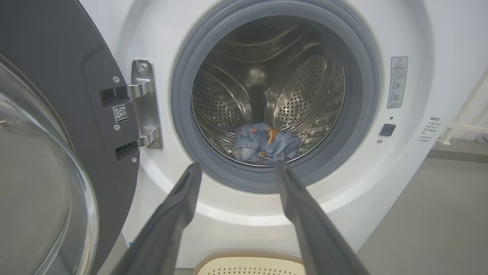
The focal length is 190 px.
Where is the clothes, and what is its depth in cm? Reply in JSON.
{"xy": [267, 143], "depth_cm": 42.5}
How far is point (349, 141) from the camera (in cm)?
31.7
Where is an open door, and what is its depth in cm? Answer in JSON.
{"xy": [57, 115], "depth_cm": 15.6}
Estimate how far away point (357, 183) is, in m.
0.359
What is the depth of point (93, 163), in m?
0.200
